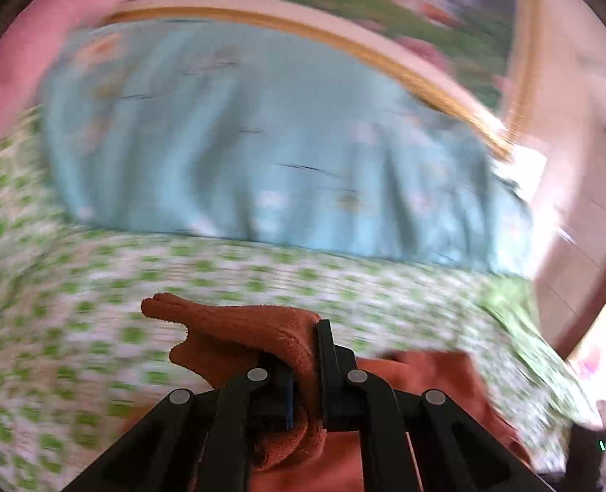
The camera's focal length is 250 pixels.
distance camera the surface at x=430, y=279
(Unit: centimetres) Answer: 49.4 centimetres.
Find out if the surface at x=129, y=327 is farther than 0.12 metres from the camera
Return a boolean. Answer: True
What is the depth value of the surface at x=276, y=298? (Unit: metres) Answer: 0.366 metres.
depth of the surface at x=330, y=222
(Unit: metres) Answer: 0.417 metres.
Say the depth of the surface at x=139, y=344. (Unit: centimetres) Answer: 24.6 centimetres.
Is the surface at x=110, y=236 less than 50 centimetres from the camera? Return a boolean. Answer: True
